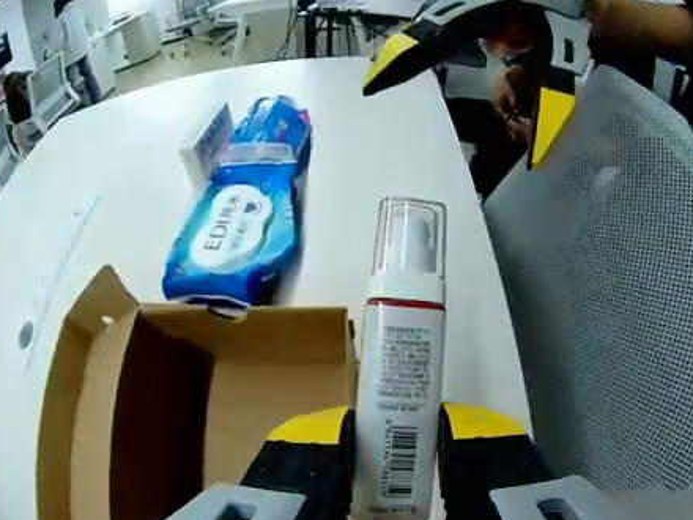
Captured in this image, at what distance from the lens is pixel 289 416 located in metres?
0.238

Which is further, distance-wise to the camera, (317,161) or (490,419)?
(317,161)

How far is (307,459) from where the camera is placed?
77 millimetres

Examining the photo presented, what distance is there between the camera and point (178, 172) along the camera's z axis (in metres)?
0.436

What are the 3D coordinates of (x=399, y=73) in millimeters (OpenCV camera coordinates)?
(28, -111, 175)

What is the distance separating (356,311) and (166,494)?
0.748ft

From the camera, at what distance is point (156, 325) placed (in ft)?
0.698

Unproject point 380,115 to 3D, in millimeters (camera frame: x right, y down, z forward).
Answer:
(48, -228, 490)

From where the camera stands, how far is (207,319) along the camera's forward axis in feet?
0.670

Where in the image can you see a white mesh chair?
(670, 326)

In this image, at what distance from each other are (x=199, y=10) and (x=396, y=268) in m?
4.589

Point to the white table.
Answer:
[85,199]

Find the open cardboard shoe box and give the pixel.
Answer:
(79,421)

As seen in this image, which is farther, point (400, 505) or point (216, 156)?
point (216, 156)

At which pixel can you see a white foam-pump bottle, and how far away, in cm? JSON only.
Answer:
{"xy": [405, 358], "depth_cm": 10.0}

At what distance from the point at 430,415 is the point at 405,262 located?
0.051m

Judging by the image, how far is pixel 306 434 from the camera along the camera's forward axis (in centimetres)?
8.9

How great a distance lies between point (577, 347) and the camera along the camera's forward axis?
0.733ft

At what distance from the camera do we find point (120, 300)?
206 mm

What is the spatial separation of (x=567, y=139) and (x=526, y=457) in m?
0.307

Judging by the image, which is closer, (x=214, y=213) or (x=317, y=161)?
(x=214, y=213)
